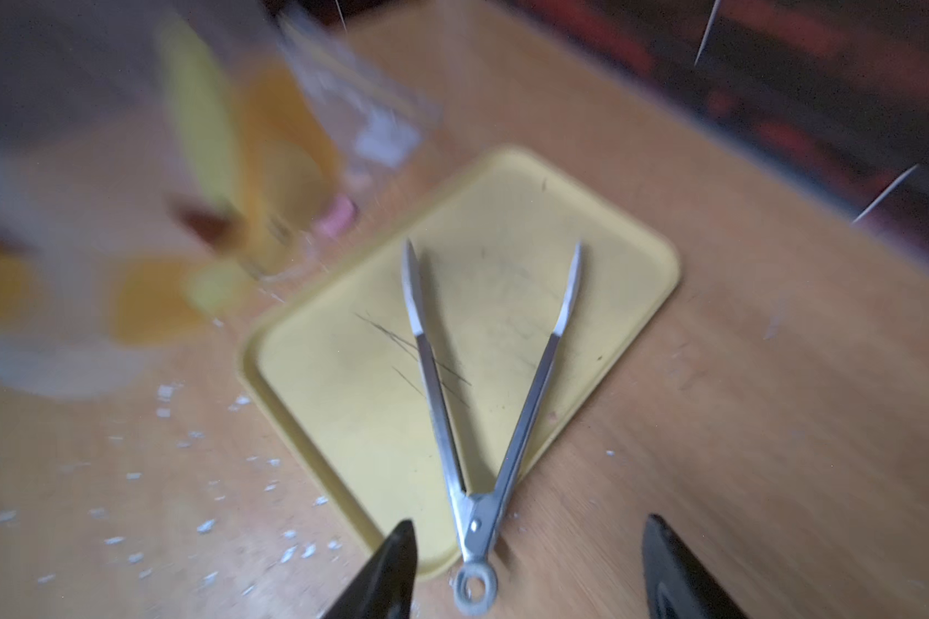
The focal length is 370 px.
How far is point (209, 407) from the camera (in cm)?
26.3
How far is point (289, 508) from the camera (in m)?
0.233
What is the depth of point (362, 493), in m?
0.236
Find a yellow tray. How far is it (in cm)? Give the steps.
Location: (328, 364)
Endpoints: (321, 486), (572, 180)
Size in pixels = √((572 - 321)² + (486 - 180)²) = 396 px
Actual size ≈ 31.8 cm
Depth = focal length · actual size / size in pixels = 370 · 31.8 / 396 = 29.7 cm
